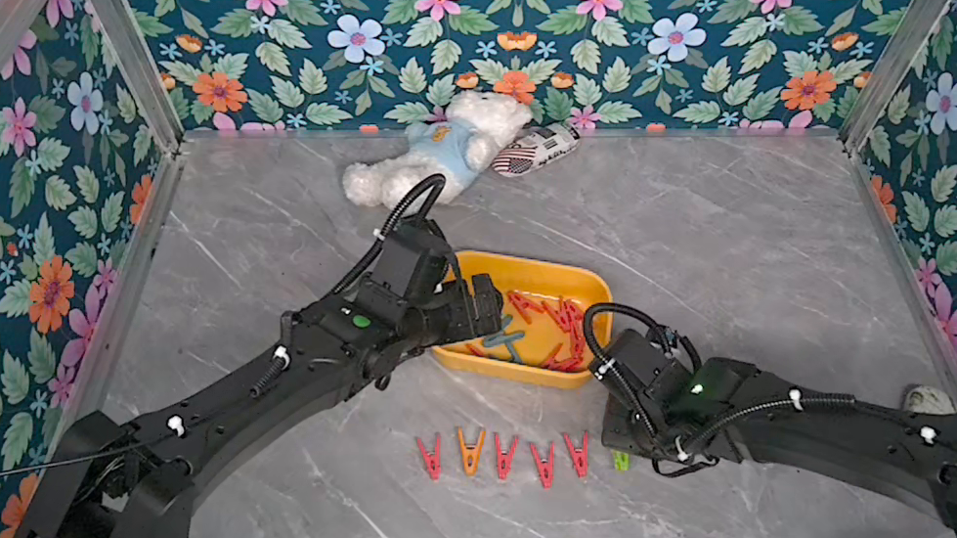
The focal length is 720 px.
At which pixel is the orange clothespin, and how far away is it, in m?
(470, 452), 0.874 m
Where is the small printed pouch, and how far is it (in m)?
(533, 149), 1.162 m
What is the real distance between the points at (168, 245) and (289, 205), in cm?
18.9
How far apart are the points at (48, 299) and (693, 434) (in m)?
0.823
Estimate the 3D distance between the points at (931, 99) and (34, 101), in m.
1.256
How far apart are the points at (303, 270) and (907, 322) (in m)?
0.866
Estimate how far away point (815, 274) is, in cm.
105.1
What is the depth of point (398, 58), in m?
1.147
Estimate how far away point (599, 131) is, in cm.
126.1
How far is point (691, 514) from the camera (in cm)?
84.3
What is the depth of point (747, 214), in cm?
112.2
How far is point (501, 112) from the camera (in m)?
1.130
